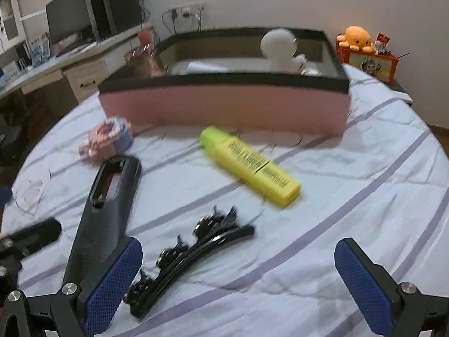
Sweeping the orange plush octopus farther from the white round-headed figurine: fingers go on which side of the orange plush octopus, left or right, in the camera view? Left
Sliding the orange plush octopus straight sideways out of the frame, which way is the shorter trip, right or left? Right
